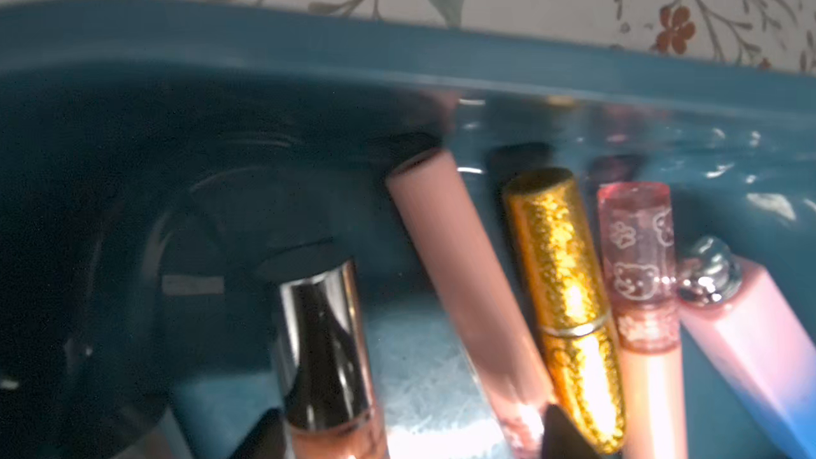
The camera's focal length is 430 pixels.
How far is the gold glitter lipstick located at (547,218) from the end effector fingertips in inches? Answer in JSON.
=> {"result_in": 2}
